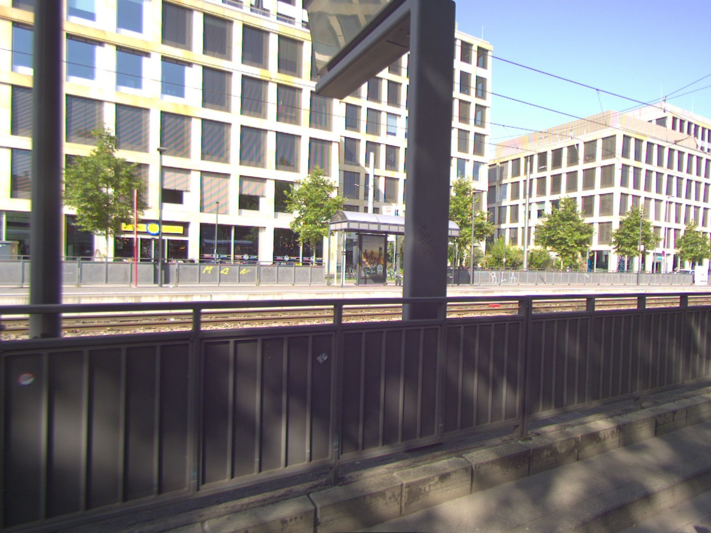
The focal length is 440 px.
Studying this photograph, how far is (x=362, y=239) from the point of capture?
62.9ft

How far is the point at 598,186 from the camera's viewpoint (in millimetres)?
57994

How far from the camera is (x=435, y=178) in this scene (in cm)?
275

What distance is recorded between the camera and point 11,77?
1.83 m

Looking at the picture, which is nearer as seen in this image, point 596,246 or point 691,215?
point 596,246

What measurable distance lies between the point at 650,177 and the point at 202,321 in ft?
226

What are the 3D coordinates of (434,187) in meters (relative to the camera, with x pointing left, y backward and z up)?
(-0.51, -2.77, 0.48)

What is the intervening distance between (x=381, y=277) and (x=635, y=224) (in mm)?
41092

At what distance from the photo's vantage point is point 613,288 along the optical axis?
20725 mm

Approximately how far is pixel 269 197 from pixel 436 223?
34.0m

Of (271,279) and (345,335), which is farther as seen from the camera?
(271,279)

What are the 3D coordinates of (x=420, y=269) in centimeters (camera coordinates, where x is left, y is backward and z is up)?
(-40, -269, -2)

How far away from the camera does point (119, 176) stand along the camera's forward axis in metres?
24.2

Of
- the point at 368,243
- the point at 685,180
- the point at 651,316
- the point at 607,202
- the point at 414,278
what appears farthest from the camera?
the point at 685,180

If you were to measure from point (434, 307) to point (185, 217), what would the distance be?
33.1 metres

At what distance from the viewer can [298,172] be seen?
120ft

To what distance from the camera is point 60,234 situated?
29628mm

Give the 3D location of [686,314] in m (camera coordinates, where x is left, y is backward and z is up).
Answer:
(-7.66, -9.63, -1.06)

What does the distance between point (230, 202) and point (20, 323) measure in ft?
84.4

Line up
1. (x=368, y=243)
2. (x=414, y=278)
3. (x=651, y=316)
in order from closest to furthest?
(x=414, y=278), (x=651, y=316), (x=368, y=243)

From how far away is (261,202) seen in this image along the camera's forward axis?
35.6 metres

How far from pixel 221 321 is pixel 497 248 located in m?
41.2

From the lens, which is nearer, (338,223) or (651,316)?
(651,316)
